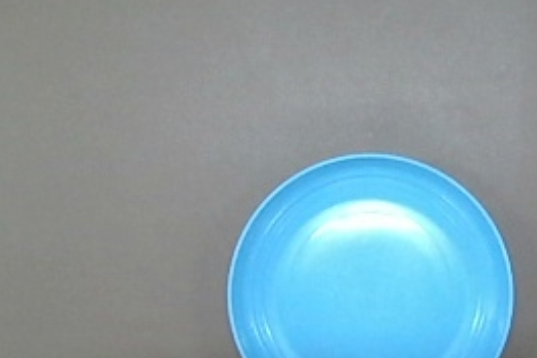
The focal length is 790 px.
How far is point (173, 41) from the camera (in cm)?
55.4
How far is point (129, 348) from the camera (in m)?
0.575
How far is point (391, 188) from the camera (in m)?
0.555
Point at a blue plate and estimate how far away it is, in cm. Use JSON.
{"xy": [373, 295], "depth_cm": 56.6}
